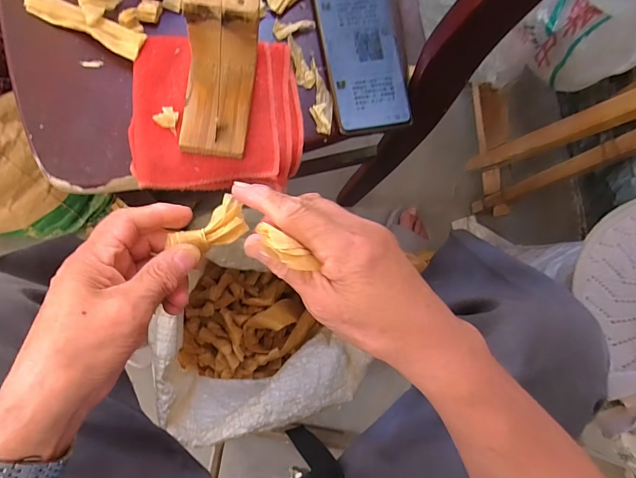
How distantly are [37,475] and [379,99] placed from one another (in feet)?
1.349

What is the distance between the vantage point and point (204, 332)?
0.599 m

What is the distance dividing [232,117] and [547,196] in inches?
30.99

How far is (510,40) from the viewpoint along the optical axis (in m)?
0.593

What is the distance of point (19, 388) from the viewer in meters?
0.178

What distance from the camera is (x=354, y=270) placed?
8.55 inches

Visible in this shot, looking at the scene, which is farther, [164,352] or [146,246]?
[164,352]

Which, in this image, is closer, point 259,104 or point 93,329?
point 93,329

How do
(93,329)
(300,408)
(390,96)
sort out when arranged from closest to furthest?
1. (93,329)
2. (390,96)
3. (300,408)

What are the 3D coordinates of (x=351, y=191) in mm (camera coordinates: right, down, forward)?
(57, -86, 732)

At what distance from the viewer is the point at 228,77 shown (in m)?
0.363

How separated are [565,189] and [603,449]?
56.4cm

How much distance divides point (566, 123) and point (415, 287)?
0.540 metres

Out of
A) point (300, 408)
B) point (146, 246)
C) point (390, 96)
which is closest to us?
point (146, 246)

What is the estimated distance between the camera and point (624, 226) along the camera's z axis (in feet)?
1.741

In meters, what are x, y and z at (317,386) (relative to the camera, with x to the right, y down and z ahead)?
(-0.002, 0.212, 0.523)

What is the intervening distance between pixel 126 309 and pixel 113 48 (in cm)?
28.3

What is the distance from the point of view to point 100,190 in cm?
35.1

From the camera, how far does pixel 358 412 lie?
751 mm

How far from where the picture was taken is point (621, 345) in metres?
0.461

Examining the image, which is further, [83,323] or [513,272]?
[513,272]

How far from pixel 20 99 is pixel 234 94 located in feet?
0.685

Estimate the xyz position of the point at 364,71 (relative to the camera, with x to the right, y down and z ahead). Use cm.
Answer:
(4.3, -16.6, 40.8)
